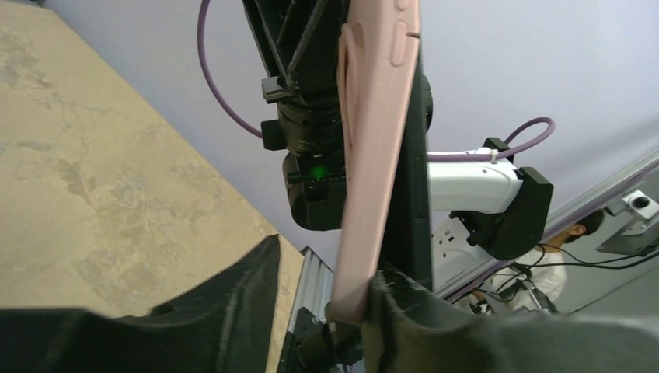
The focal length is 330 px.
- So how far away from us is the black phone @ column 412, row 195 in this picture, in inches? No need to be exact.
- The black phone @ column 412, row 195 sits about 4 inches away.
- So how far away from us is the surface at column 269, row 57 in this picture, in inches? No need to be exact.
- The surface at column 269, row 57 sits about 7 inches away.
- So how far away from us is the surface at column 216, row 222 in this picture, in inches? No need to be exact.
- The surface at column 216, row 222 sits about 24 inches away.
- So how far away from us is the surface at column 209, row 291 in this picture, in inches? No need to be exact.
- The surface at column 209, row 291 sits about 3 inches away.
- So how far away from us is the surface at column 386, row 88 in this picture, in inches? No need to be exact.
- The surface at column 386, row 88 sits about 4 inches away.
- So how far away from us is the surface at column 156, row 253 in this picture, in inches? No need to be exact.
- The surface at column 156, row 253 sits about 18 inches away.
